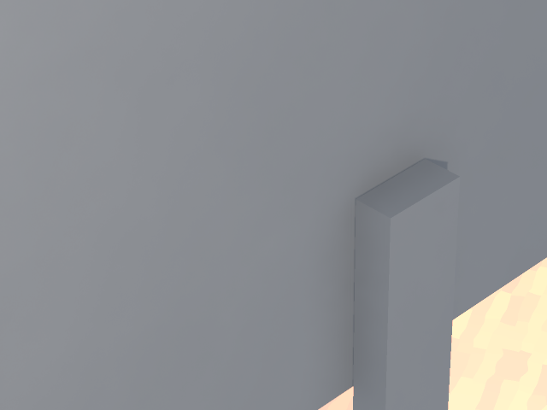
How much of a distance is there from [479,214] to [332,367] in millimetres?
130

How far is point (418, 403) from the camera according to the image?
3.528 feet

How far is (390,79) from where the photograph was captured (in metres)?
0.97

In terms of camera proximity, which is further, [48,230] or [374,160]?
[374,160]

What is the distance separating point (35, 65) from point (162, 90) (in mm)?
81

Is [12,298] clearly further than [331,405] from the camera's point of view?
No

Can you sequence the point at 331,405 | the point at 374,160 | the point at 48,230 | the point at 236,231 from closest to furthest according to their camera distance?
the point at 48,230
the point at 236,231
the point at 374,160
the point at 331,405

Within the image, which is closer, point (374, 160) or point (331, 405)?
point (374, 160)

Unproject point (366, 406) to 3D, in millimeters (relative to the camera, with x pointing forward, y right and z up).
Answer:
(1065, 53, -114)

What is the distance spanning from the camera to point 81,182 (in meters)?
0.84

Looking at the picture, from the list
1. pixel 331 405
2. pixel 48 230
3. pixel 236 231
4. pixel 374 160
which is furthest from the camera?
pixel 331 405

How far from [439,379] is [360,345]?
0.06 metres

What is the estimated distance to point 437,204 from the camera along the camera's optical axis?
1004mm

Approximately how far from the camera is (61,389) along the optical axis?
88.6 cm

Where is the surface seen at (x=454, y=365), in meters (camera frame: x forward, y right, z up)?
(1.316, 0.127, -0.113)

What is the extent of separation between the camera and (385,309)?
1.01 metres

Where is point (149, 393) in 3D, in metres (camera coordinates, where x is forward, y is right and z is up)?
(0.936, -0.062, -0.094)

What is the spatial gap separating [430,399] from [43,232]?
1.086ft

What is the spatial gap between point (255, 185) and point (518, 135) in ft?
0.72

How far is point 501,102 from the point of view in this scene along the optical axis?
105.8cm

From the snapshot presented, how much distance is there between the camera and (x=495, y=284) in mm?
1136

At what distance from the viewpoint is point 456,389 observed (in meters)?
1.29

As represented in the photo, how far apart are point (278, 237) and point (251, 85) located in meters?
0.10
